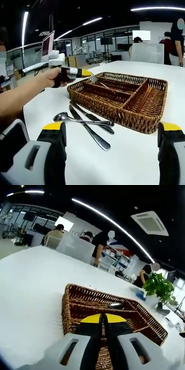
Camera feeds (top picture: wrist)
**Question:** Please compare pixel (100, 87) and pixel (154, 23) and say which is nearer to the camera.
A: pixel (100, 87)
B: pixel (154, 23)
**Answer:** A

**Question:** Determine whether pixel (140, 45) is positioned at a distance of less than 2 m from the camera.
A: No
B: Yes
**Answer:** B

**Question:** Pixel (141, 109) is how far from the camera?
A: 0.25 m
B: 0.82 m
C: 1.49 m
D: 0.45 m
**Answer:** A

